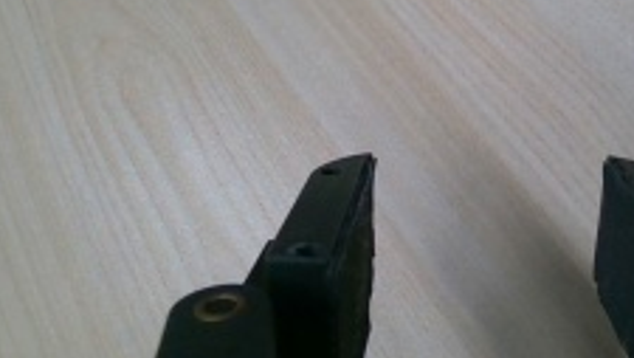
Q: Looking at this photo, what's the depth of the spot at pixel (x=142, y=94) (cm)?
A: 17.8 centimetres
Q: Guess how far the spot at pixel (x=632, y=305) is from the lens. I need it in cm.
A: 8.1 centimetres
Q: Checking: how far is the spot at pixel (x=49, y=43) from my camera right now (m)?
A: 0.198 metres
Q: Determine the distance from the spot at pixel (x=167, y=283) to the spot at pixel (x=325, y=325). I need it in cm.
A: 9.5 centimetres
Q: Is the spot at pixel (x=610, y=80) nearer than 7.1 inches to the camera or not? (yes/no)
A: Yes
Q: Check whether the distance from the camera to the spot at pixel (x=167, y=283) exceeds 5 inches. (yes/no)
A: Yes
